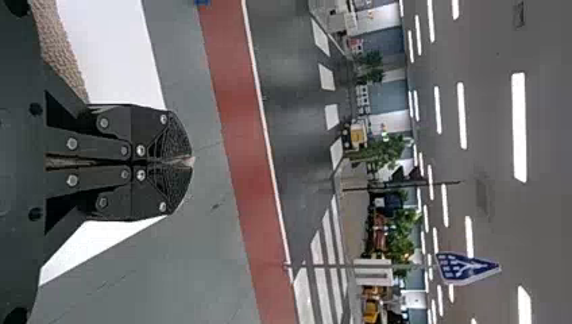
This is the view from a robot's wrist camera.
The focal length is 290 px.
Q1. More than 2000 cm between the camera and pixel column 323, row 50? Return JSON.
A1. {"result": false}

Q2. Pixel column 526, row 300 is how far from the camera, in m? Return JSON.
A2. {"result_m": 3.67}

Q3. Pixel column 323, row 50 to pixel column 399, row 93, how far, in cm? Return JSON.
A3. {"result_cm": 752}

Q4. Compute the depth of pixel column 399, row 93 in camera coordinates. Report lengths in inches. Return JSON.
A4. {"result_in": 531}

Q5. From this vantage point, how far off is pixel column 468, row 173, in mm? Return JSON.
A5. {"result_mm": 5746}

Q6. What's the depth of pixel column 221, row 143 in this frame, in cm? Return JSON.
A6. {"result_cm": 226}

